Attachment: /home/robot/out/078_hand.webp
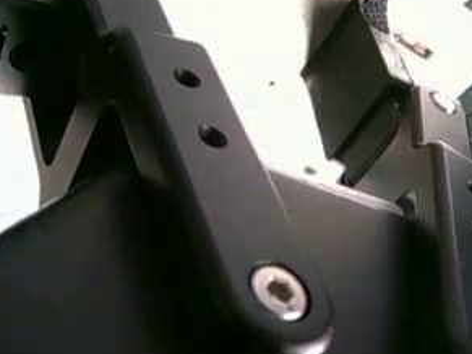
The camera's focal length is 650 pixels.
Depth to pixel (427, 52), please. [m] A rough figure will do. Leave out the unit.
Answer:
0.39
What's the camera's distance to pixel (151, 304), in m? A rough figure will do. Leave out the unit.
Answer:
0.07
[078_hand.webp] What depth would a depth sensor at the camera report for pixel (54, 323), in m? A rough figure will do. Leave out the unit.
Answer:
0.07
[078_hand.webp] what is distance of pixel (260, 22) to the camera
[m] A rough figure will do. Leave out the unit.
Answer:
0.16
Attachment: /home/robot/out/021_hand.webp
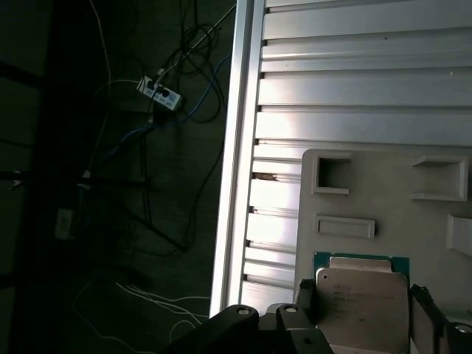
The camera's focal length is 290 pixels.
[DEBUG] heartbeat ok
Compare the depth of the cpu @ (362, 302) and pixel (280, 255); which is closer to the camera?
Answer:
cpu @ (362, 302)
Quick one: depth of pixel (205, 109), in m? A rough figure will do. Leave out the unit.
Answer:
1.14
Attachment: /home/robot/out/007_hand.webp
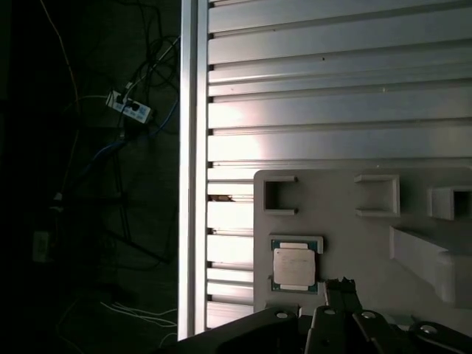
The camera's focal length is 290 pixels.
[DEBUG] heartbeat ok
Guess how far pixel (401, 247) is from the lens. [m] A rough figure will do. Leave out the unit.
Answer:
0.26
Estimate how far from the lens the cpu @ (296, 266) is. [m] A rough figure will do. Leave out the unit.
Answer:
0.30
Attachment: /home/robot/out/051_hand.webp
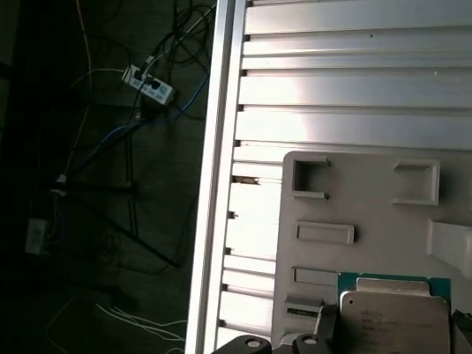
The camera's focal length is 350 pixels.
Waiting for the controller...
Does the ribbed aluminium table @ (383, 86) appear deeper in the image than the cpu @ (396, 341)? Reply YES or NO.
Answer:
YES.
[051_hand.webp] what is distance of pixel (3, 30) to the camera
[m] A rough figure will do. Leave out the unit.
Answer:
1.42
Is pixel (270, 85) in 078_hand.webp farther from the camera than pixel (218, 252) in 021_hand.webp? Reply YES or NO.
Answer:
NO.
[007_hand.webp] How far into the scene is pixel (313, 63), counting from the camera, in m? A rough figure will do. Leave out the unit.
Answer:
0.32
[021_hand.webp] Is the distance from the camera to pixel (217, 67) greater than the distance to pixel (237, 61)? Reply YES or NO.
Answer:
YES.
